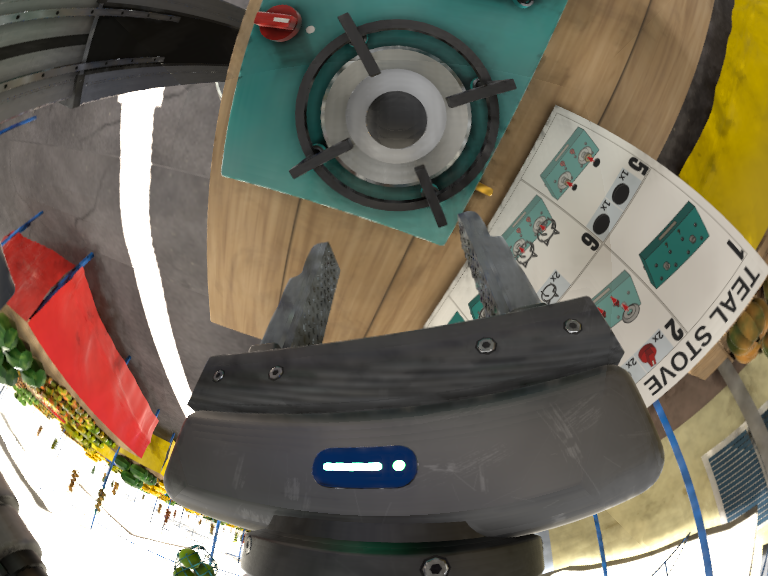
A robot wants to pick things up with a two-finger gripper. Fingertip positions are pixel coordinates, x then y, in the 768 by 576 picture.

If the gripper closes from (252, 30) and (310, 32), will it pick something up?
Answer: Yes

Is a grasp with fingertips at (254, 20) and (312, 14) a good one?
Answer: Yes

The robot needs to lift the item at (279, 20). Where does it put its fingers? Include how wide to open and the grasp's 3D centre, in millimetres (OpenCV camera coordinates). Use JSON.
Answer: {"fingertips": [[264, 49], [301, 0]], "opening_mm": 57, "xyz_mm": [-90, -232, 169]}

